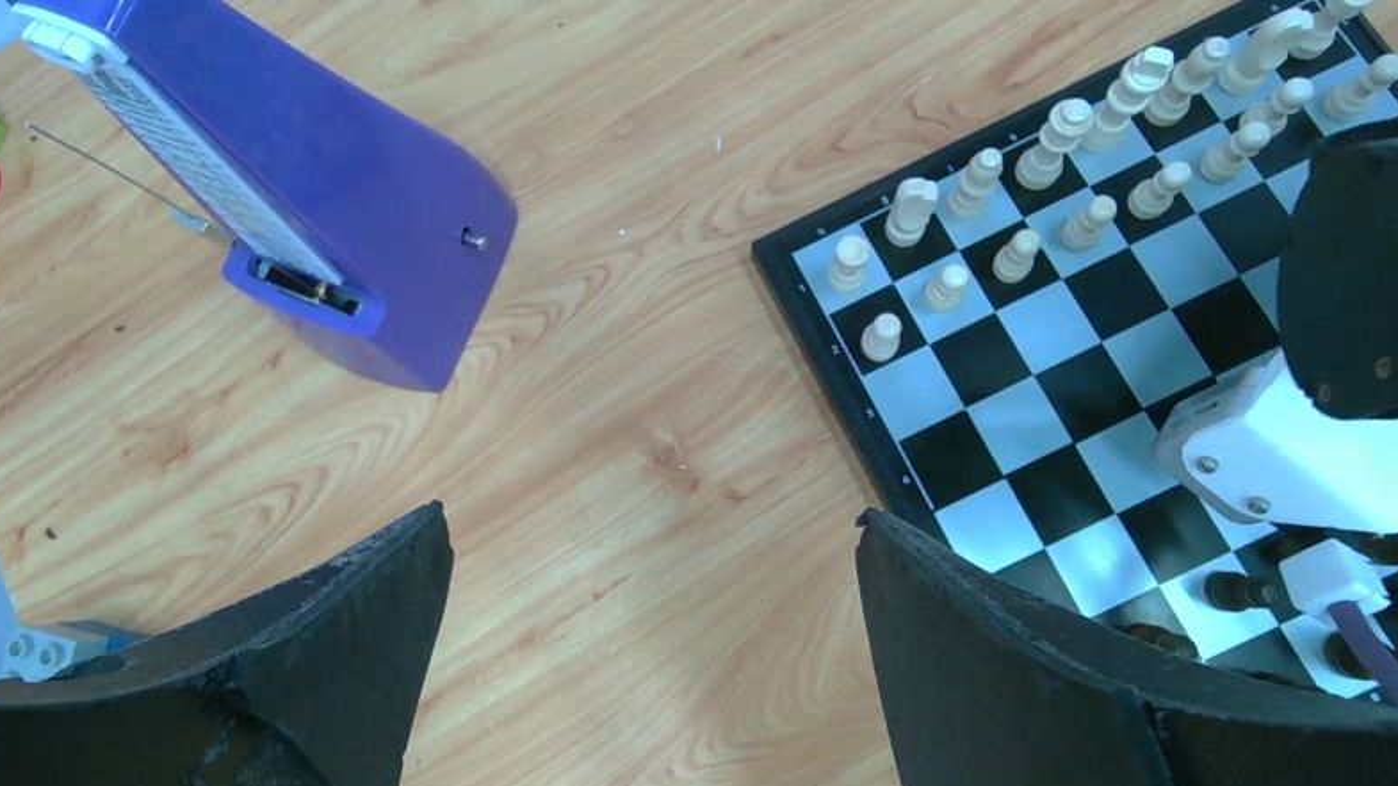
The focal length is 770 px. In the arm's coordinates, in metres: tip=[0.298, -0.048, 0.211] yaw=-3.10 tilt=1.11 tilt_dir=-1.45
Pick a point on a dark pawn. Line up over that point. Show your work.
Dark pawn: pixel (1236, 592)
Spot straight below the gripper: (729, 568)
Error right in the picture ≈ 0.197 m
Error up in the picture ≈ -0.010 m
Picture right, in the arm's axes = (cos(yaw), sin(yaw)) = (cos(-3.10), sin(-3.10)) = (-0.999, -0.042)
Picture up, in the arm's axes = (-sin(yaw), cos(yaw)) = (0.042, -0.999)
Move = error right * picture right + error up * picture up = 0.197 * (-0.999, -0.042) + (-0.010) * (0.042, -0.999) = (-0.197, 0.002) m
New position = tip + move = (0.298, -0.048) + (-0.197, 0.002) = (0.101, -0.046) m
Length of the move = sqrt((-0.197)^2 + 0.002^2) = 0.197 m
Lined up to begin with (within 0.02 m)? 0.197 >= 0.02, so no
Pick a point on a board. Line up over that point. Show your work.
Board: pixel (1005, 419)
Spot straight below the gripper: (729, 568)
Error right in the picture ≈ 0.118 m
Error up in the picture ≈ 0.061 m
Picture right, in the arm's axes = (cos(yaw), sin(yaw)) = (cos(-3.10), sin(-3.10)) = (-0.999, -0.042)
Picture up, in the arm's axes = (-sin(yaw), cos(yaw)) = (0.042, -0.999)
Move = error right * picture right + error up * picture up = 0.118 * (-0.999, -0.042) + 0.061 * (0.042, -0.999) = (-0.115, -0.066) m
New position = tip + move = (0.298, -0.048) + (-0.115, -0.066) = (0.183, -0.114) m
Length of the move = sqrt((-0.115)^2 + (-0.066)^2) = 0.133 m
Lined up to begin with (within 0.02 m)? 0.133 >= 0.02, so no
